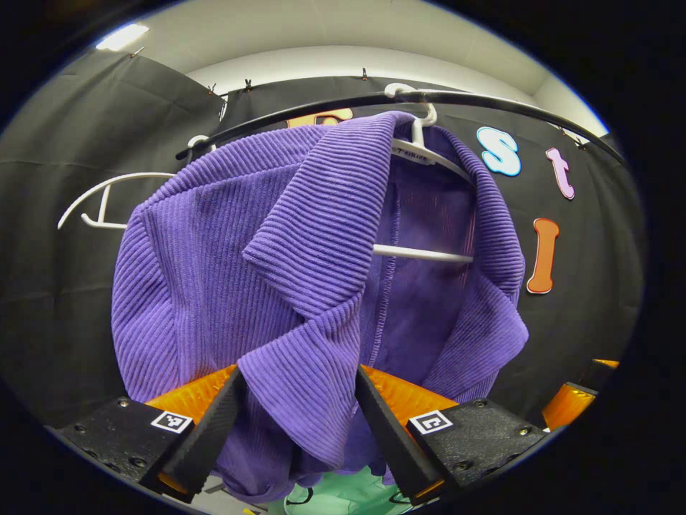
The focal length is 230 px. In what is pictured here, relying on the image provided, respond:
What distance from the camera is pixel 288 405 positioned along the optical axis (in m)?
0.088

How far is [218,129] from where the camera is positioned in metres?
0.757

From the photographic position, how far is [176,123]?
0.558 m

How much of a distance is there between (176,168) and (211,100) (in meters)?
0.519

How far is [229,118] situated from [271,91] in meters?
0.244

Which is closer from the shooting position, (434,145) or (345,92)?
(434,145)

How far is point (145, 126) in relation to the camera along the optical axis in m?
0.428

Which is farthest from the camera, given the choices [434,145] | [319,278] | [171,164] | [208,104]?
[208,104]

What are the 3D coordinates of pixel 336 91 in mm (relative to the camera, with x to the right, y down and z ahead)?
(13, -784, 714)

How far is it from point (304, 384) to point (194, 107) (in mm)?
1142

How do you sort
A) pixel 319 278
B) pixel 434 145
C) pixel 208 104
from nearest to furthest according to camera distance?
pixel 319 278 < pixel 434 145 < pixel 208 104

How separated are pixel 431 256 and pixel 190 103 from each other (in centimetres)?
111.8

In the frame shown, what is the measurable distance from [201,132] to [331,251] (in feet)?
3.285

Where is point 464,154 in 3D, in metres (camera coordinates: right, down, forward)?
(0.119, -0.108, 0.173)

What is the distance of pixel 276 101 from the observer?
74.0cm

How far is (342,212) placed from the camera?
11.0cm

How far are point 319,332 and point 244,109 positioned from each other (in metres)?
1.113

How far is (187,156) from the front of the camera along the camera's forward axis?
0.286 metres

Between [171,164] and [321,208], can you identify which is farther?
[171,164]

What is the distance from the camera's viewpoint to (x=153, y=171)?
0.502 m

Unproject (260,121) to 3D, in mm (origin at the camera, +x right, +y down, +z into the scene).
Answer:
(-97, -200, 231)

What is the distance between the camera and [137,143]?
0.420 m

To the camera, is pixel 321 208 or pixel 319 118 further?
pixel 319 118
